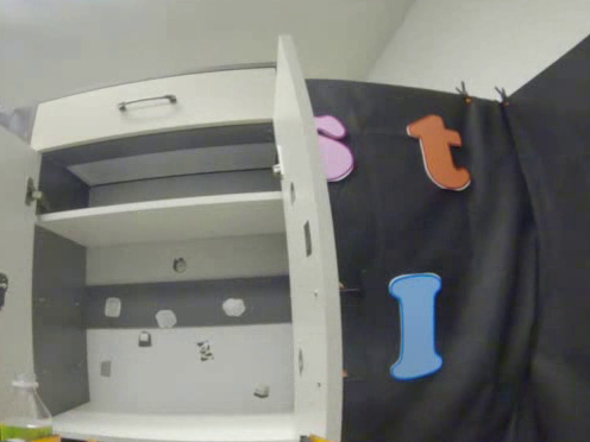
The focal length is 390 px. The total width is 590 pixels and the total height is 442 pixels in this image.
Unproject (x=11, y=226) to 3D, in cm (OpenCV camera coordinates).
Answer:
(-47.1, -1.0, 51.6)

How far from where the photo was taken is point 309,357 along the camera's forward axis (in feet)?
1.365

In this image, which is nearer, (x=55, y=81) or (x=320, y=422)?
(x=320, y=422)

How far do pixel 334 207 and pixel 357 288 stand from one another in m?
0.252

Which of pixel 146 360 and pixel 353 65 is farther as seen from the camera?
pixel 353 65

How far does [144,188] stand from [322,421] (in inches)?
31.53

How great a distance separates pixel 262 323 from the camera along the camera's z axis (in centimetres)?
86.0

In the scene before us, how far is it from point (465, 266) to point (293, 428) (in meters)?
0.719

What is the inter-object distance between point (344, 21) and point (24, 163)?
2.089 m

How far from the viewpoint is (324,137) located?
110.2cm

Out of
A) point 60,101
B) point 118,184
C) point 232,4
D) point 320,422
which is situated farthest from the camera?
point 232,4

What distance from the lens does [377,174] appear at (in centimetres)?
108.9

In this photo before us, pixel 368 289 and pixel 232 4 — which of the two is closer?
pixel 368 289

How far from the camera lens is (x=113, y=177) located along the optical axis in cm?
87.8

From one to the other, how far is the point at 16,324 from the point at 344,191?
34.53 inches

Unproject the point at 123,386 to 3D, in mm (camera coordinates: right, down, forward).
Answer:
(-414, 463, 787)

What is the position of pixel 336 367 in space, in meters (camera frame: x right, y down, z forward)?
(0.043, 0.149, 0.327)

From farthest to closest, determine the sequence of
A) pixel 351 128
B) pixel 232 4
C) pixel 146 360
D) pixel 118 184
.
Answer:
pixel 232 4 > pixel 351 128 > pixel 118 184 > pixel 146 360

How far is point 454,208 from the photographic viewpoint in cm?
109.2

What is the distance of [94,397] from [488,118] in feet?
5.159

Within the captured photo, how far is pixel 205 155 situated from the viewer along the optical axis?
2.708 ft

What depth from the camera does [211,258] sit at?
0.890 metres

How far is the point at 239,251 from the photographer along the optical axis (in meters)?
0.899
